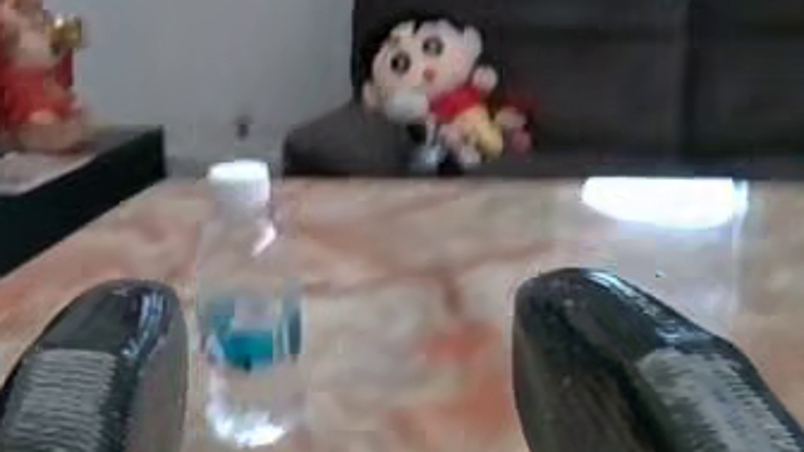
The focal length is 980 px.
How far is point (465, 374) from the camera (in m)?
0.550
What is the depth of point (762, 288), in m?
0.658
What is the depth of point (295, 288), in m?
0.479
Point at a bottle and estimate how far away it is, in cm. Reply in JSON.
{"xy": [250, 276], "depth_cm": 46.5}
